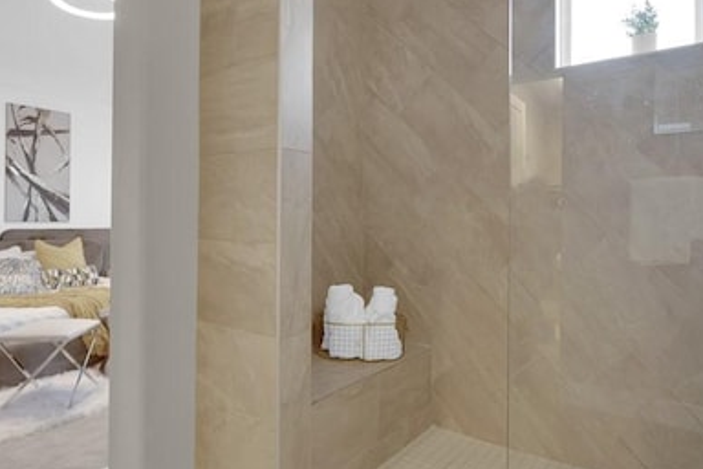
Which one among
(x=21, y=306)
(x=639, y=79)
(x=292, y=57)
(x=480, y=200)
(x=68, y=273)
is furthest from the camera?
(x=68, y=273)

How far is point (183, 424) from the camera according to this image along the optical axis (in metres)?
1.76

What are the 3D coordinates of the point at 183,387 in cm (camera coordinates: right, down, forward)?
(-61, 55, 175)

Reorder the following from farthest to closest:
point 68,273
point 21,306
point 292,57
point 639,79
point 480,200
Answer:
point 68,273, point 21,306, point 480,200, point 639,79, point 292,57

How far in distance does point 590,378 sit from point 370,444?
100 centimetres

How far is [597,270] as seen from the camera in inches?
82.3

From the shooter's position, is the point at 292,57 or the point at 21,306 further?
the point at 21,306

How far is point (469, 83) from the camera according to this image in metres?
2.62

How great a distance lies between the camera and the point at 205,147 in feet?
5.74

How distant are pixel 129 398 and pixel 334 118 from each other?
1800 millimetres

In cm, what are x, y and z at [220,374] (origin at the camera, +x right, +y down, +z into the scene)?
(-47, 50, 173)

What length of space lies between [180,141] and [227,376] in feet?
2.77

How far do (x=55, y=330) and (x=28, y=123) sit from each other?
273 cm

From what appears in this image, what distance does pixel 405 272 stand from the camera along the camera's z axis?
9.44ft

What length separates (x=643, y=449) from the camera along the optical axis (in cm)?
198

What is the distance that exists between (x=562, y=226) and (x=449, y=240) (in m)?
0.70

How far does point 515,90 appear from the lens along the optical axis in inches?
90.9

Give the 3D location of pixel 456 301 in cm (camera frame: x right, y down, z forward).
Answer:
(58, 37, 268)

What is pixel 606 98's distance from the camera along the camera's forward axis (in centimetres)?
207

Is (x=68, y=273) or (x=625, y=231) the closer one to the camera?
(x=625, y=231)

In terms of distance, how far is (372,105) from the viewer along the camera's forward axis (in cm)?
299

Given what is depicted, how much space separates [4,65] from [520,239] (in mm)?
4797
